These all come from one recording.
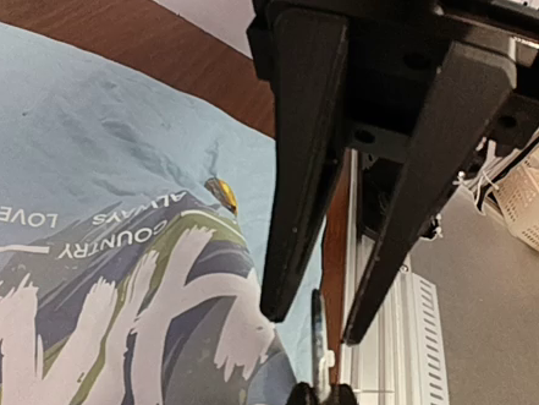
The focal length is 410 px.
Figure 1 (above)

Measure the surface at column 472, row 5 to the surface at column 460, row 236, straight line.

Straight line: 538mm.

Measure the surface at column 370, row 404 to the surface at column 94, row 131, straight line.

Approximately 326mm.

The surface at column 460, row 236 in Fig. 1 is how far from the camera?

The camera is 571mm from the surface at column 460, row 236 in Fig. 1.

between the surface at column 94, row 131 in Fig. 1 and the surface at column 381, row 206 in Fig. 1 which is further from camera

The surface at column 381, row 206 in Fig. 1 is the more distant one.

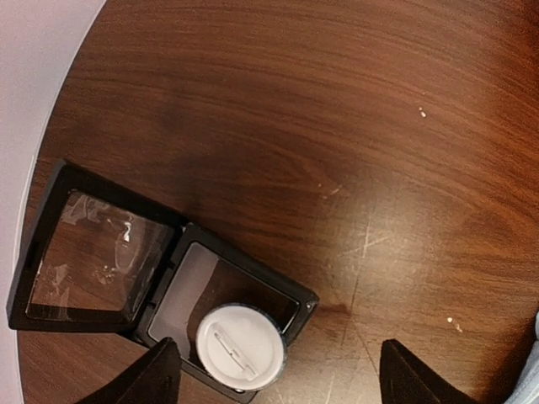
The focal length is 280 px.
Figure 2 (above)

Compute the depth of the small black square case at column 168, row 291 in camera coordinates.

The depth is 126mm.

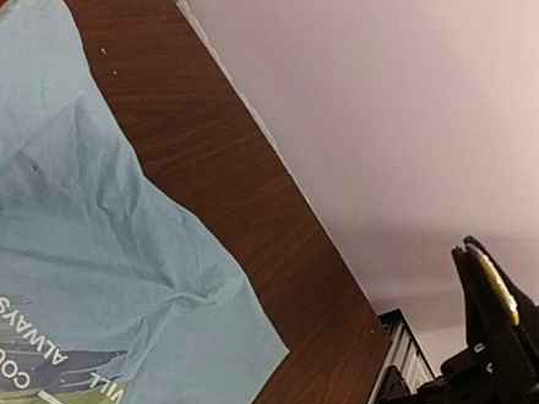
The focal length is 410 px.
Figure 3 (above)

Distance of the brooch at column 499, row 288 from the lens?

Approximately 168mm.

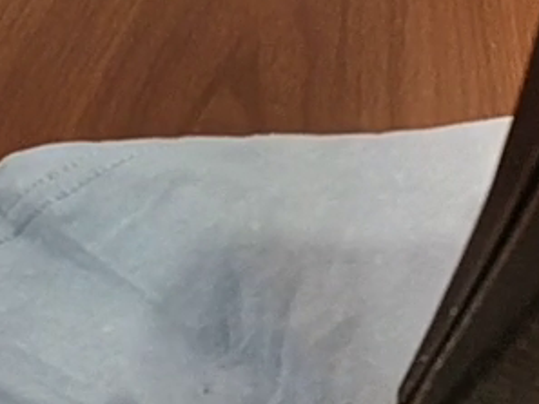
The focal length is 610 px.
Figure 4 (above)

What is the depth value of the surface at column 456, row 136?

The depth is 184mm.

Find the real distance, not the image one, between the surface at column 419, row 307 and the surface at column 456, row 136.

Straight line: 61mm.

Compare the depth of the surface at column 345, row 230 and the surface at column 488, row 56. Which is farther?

The surface at column 488, row 56 is further away.

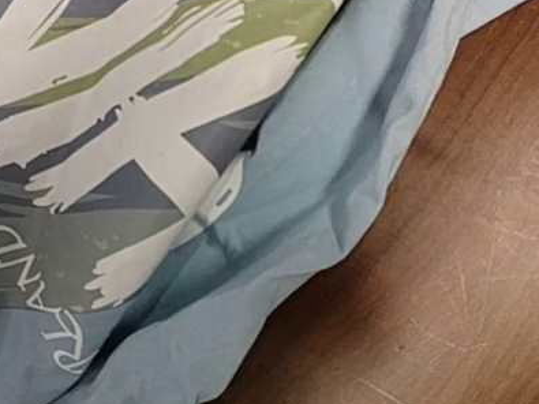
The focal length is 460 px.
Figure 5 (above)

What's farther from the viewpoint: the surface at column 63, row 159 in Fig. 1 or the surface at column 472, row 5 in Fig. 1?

The surface at column 63, row 159 in Fig. 1 lies farther out.

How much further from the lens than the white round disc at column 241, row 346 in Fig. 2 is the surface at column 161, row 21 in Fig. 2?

My estimate is 31mm.

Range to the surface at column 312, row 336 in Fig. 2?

Roughly 129mm.

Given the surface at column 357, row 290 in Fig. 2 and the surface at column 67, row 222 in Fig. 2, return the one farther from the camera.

The surface at column 357, row 290 in Fig. 2, it's more distant.

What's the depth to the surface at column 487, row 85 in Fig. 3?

Around 524mm.

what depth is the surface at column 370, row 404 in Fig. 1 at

Around 296mm.

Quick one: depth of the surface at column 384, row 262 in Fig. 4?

I'd estimate 161mm.

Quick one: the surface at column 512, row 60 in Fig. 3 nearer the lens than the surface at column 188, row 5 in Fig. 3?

Yep.

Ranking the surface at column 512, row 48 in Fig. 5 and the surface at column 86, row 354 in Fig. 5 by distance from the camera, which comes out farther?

The surface at column 512, row 48 in Fig. 5 is the more distant one.

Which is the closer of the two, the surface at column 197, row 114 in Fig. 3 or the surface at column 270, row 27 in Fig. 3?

That would be the surface at column 197, row 114 in Fig. 3.

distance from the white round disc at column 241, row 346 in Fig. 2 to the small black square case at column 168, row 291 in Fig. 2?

Roughly 43mm in a straight line.

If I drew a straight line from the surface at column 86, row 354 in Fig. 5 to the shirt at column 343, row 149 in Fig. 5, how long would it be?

They're about 121mm apart.

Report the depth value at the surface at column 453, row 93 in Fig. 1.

Around 87mm.

